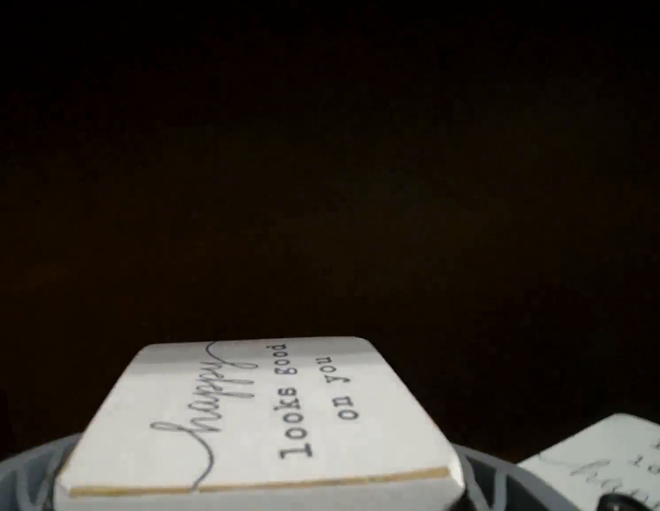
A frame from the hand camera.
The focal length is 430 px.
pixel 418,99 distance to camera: 304 mm.
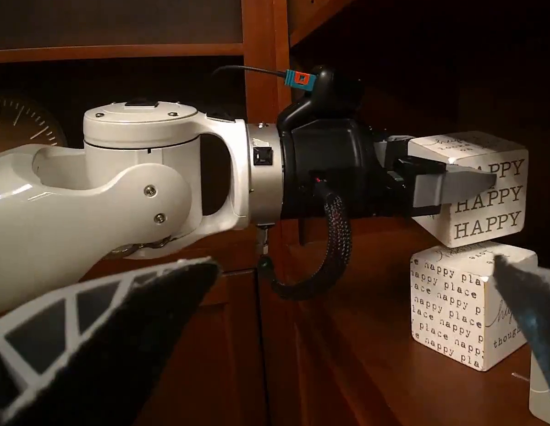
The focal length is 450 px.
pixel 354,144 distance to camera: 313 mm.
